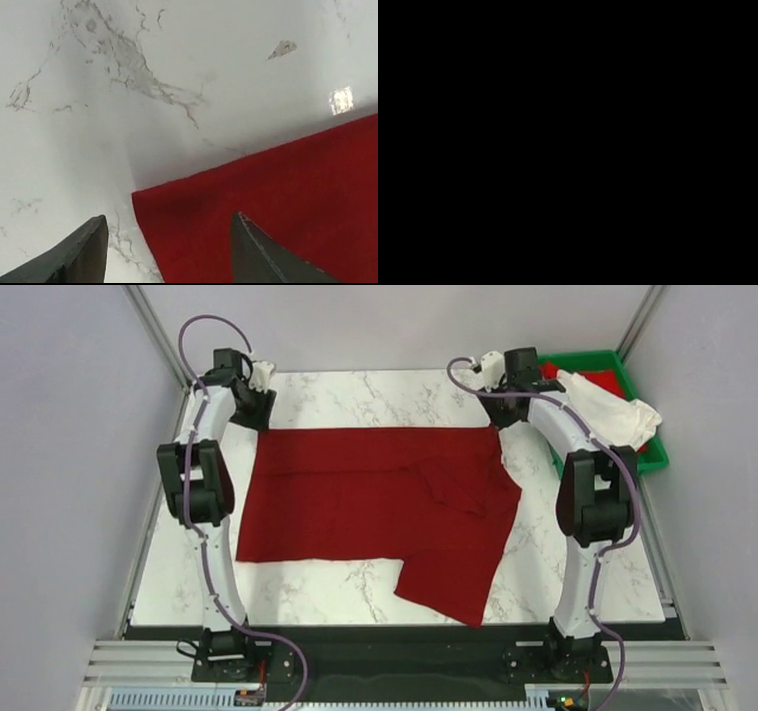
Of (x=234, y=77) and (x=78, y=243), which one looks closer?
(x=78, y=243)

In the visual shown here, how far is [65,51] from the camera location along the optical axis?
167 millimetres

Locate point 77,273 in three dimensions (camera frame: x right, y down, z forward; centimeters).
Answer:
(-2.8, 3.3, 9.8)

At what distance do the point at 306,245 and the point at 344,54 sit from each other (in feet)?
0.285

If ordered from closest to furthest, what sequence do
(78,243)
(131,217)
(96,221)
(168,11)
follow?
(78,243) < (96,221) < (168,11) < (131,217)

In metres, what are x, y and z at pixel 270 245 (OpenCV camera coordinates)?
(0.022, 0.029, 0.110)

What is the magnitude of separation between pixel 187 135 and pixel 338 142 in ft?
0.216

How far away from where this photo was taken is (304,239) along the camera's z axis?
0.621 feet

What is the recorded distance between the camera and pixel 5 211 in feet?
0.604

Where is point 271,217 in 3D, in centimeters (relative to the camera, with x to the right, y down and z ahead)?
(3.8, 3.6, 18.7)

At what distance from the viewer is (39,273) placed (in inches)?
3.40

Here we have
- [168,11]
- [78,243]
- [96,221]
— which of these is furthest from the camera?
[168,11]

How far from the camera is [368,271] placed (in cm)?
19.5

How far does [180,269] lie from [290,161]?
73 mm

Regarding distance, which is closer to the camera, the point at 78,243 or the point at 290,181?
the point at 78,243

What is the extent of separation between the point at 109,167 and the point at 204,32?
0.070m

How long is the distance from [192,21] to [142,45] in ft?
0.072

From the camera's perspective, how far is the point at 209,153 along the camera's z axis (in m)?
0.180

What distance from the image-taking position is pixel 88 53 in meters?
0.168

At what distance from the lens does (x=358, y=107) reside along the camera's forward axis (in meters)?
0.178

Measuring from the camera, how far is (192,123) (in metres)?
0.177

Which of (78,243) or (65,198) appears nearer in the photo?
(78,243)

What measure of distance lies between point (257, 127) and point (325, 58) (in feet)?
0.128
